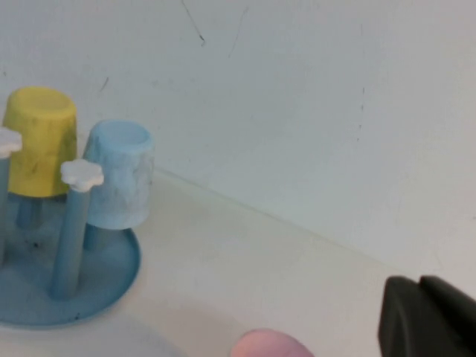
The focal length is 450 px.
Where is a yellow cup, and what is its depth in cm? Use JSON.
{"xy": [40, 113], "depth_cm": 40.6}
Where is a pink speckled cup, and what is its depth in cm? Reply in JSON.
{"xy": [263, 342], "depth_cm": 35.9}
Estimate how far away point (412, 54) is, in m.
0.514
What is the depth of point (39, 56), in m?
0.626
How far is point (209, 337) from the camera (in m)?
0.448
